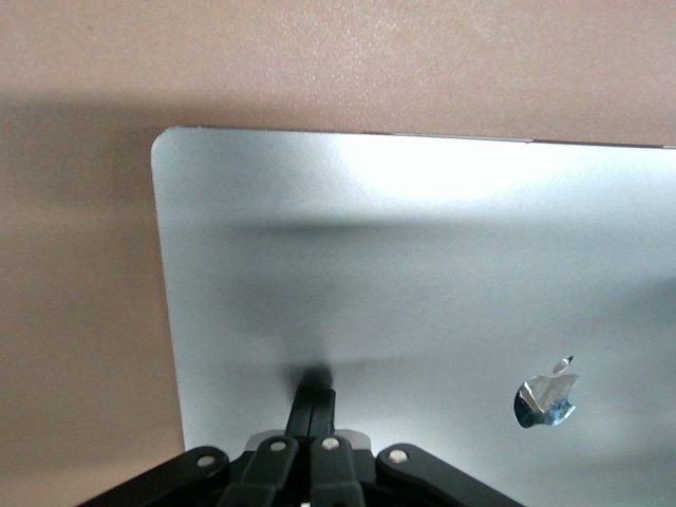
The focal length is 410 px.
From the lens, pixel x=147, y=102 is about 124 millimeters away.
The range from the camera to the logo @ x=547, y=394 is 190 millimeters.
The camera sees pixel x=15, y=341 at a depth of 145 millimeters.
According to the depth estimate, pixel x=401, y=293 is 157 millimeters from the camera.
